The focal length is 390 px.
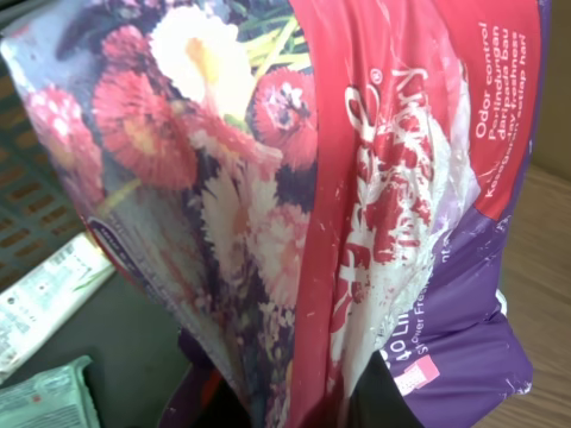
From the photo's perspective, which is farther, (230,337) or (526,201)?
(526,201)

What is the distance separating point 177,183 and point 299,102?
0.077 feet

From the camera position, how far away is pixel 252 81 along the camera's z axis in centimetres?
6.2

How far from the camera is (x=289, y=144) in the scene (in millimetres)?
62

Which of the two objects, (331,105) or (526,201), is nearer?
(331,105)

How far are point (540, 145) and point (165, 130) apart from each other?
58.3 cm

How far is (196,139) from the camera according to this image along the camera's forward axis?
0.061 m

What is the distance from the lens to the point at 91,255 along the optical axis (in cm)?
41.3

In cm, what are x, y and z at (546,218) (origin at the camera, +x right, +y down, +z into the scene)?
(34.6, 0.6, 49.9)

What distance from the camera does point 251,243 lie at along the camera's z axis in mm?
64

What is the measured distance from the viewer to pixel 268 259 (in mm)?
64

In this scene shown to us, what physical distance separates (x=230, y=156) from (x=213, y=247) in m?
0.015

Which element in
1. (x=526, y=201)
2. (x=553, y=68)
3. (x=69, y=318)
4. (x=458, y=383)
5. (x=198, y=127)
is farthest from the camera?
(x=526, y=201)

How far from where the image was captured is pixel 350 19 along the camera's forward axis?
64 mm

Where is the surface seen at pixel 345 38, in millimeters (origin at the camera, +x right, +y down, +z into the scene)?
(10, -29, 63)

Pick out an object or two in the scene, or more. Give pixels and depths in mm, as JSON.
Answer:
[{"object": "white printed packet", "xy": [11, 314], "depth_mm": 369}, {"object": "green packet", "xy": [23, 406], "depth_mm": 356}]

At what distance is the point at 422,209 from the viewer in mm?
68
